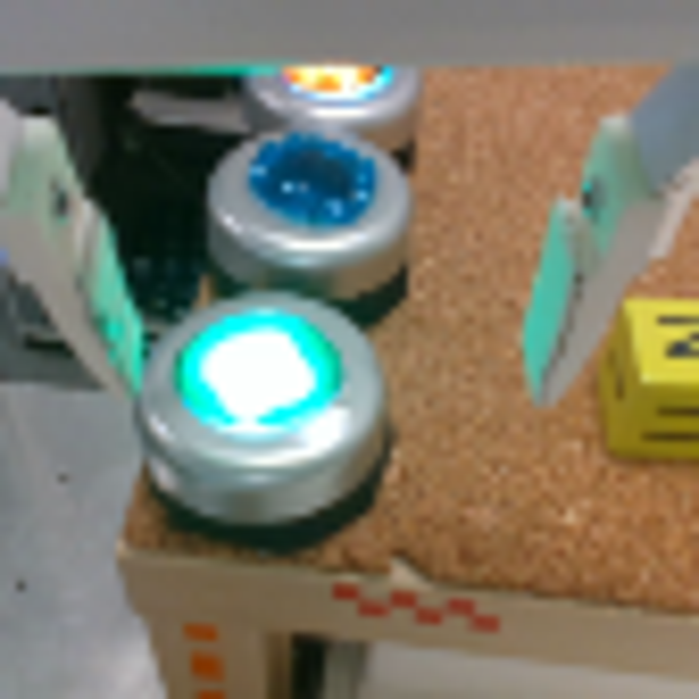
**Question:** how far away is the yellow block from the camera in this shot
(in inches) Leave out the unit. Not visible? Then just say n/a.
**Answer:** 9.5

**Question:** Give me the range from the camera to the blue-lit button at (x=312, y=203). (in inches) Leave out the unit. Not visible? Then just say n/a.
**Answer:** 10.8

